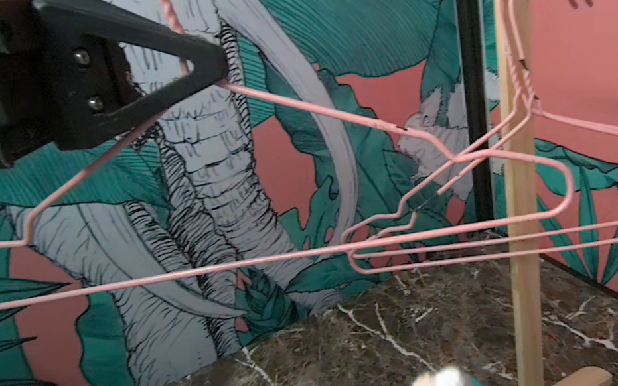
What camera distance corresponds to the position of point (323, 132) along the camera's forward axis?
764mm

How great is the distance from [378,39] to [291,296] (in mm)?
444

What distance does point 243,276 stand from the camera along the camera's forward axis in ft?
2.580

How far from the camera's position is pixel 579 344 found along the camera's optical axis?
1.806ft

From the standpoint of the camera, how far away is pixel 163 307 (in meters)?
0.761

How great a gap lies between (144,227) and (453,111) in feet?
1.831

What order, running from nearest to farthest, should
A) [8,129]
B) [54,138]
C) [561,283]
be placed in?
[8,129] → [54,138] → [561,283]

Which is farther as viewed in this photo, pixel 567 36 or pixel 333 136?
pixel 333 136

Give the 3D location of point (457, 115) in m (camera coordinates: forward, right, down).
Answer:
(0.841, 0.297, -0.145)

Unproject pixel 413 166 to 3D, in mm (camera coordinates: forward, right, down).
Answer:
(838, 205, -48)

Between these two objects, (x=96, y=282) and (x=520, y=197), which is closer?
(x=520, y=197)

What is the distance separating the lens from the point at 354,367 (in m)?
0.649

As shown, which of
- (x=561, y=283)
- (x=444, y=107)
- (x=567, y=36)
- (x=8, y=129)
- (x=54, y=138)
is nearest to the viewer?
(x=8, y=129)

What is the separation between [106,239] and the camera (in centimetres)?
71.2

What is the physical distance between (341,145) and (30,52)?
1.887 feet

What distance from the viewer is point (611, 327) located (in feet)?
1.822

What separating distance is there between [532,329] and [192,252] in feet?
1.693

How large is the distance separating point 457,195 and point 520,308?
49.5 cm

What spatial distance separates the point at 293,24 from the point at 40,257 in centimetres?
45.3

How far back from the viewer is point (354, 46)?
742 millimetres

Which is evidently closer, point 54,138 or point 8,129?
point 8,129

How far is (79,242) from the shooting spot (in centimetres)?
70.2

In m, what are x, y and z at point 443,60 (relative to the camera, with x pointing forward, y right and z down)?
(0.800, 0.254, -0.233)
